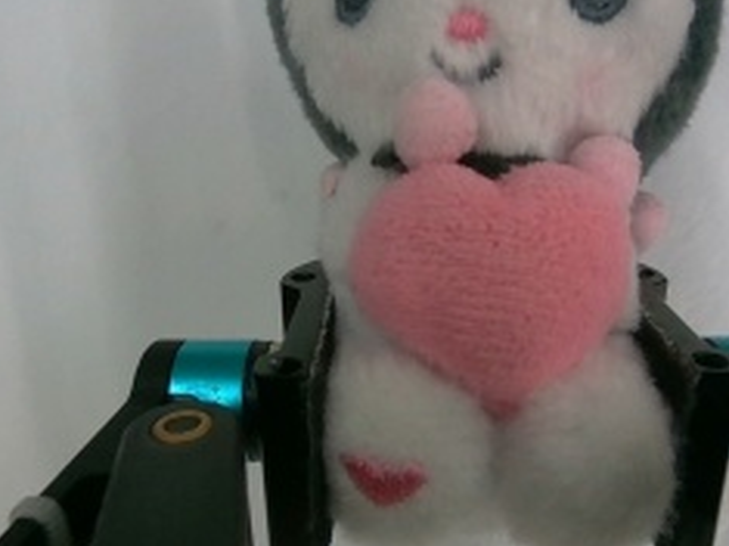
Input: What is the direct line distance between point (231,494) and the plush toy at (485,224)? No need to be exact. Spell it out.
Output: four centimetres
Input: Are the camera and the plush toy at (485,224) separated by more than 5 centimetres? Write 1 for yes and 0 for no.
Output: 1
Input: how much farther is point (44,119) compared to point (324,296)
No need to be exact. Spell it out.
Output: six centimetres
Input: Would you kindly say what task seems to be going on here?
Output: The gripper seems to be grasping or holding a stuffed toy between its jaws.
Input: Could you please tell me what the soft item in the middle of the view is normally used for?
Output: Cuddling, playing or decoration
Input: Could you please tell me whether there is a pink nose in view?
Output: Yes, there is a pink nose near the top of the photo.
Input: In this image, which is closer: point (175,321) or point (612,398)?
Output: point (612,398)
